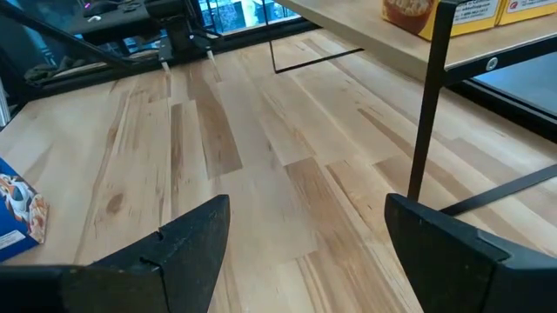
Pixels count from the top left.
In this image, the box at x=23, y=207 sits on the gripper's left.
